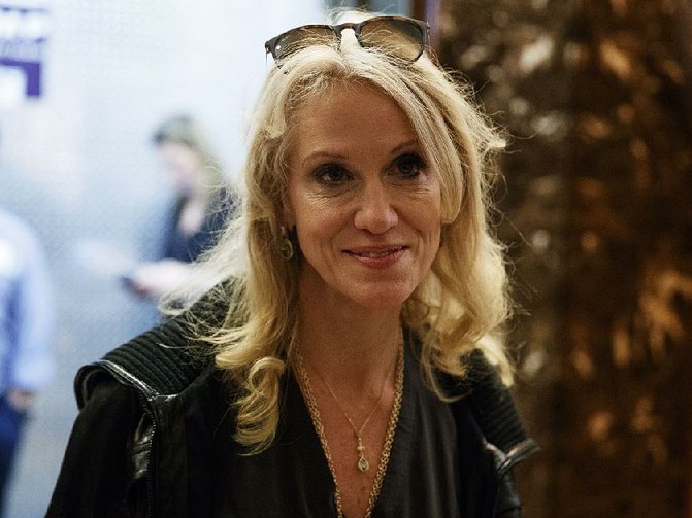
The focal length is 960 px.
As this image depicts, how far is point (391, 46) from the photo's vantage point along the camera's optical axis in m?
1.51

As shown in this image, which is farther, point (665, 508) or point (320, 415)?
point (665, 508)

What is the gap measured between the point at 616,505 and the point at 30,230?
6.38 ft

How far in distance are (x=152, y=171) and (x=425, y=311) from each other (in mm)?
1467

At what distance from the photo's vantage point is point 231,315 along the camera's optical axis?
161 centimetres

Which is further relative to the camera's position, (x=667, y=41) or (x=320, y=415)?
(x=667, y=41)

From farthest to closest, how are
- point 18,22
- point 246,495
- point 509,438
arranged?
point 18,22 → point 509,438 → point 246,495

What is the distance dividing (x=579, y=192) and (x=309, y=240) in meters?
1.55

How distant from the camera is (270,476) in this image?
1.48m

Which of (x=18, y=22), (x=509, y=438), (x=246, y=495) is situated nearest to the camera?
(x=246, y=495)

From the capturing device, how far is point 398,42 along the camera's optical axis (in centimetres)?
152

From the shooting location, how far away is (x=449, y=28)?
2.73 meters

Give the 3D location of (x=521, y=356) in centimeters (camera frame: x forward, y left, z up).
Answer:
(288, -53, -30)

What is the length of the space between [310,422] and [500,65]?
1563mm

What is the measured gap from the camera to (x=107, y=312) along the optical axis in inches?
115

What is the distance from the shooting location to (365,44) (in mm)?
1506

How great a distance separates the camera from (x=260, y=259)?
5.14 feet

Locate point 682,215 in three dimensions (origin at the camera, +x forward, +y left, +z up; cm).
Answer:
(288, -102, 13)

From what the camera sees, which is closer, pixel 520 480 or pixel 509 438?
pixel 509 438

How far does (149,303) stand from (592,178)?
4.57ft

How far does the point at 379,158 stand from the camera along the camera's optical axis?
4.75 feet

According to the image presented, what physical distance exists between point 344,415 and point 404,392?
133 millimetres

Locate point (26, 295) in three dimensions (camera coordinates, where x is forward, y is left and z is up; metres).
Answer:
(2.81, 0.94, -0.11)
